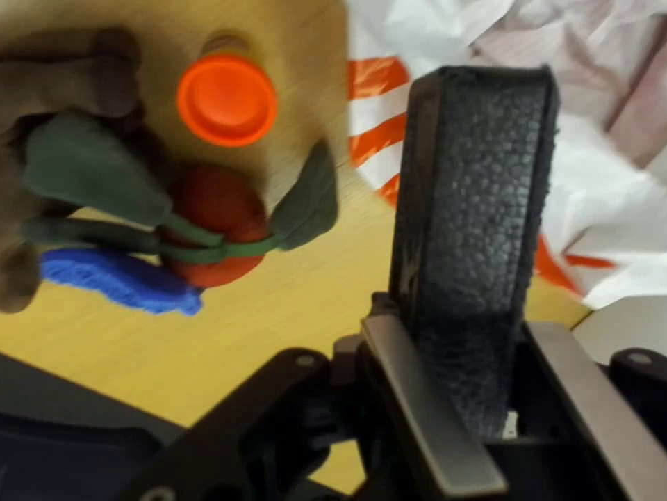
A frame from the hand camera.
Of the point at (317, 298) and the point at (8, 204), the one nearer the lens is the point at (8, 204).
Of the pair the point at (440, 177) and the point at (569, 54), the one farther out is the point at (569, 54).
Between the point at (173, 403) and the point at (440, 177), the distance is 58.9 cm.
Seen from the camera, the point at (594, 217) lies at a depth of 29.7 cm.
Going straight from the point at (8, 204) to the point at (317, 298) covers 27.1 cm.
